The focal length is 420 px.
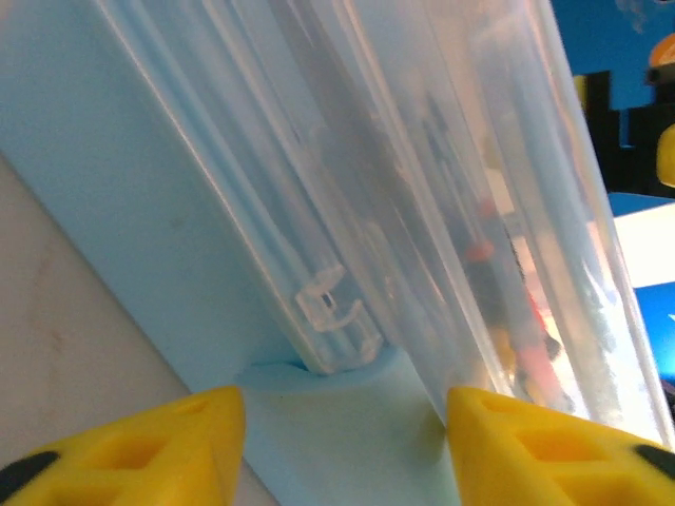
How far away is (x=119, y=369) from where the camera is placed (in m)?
0.121

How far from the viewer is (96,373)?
0.379 feet

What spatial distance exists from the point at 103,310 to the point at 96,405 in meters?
0.026

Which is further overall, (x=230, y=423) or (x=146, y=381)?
(x=146, y=381)

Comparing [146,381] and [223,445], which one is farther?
[146,381]

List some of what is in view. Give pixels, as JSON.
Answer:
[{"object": "clear latch", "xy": [335, 316]}]

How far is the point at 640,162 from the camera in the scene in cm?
20.2

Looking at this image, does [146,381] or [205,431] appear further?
[146,381]

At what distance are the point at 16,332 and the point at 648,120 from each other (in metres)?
0.261

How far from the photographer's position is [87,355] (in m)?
0.115

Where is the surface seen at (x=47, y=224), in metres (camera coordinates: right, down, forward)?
(-0.081, -0.008, 0.115)

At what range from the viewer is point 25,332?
0.104 metres

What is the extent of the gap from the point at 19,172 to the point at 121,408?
7.1 centimetres

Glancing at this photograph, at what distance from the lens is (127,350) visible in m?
0.124

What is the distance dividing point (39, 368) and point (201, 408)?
55 millimetres

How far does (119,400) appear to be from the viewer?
0.119 meters

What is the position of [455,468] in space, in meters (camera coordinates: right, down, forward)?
(0.025, 0.046, 0.088)

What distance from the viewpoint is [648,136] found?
198mm
